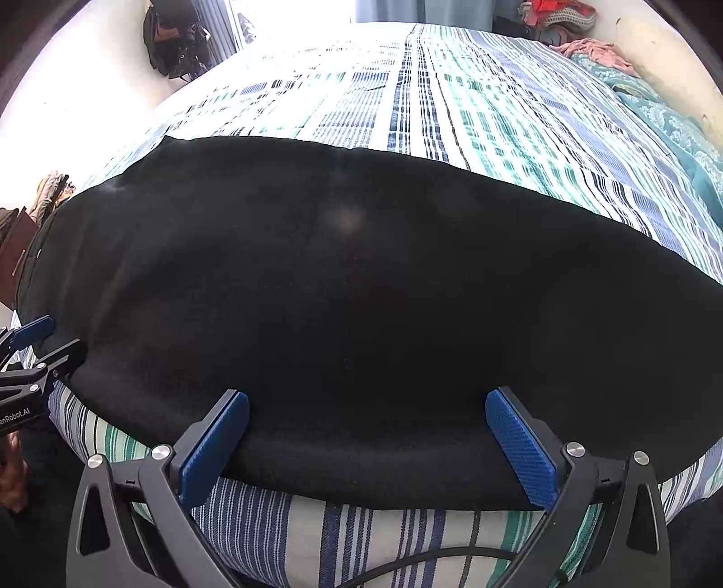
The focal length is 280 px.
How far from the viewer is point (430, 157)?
0.596 feet

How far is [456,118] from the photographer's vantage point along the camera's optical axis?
22.3 centimetres

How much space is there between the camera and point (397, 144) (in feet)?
0.636

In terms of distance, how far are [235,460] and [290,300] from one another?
7.2cm

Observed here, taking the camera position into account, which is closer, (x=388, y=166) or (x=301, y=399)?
(x=301, y=399)

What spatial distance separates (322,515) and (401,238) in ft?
0.402

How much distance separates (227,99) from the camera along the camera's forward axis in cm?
32.8

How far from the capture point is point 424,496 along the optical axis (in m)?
0.081

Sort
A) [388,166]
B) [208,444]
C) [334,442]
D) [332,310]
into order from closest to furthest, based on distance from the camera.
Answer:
[208,444], [334,442], [332,310], [388,166]

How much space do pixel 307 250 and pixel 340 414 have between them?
7.4 centimetres

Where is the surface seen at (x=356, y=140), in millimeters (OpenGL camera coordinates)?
(-9, 139, -198)

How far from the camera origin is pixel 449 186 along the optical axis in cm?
13.7

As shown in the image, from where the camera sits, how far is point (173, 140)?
18.2 cm

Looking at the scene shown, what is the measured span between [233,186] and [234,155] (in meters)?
0.034

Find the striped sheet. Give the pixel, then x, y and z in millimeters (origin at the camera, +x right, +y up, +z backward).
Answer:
(452, 113), at (91, 209, -231)

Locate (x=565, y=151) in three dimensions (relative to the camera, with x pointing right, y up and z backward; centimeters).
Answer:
(21.0, 16.8, -20.2)

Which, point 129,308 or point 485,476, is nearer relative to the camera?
point 485,476

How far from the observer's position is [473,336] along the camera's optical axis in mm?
109
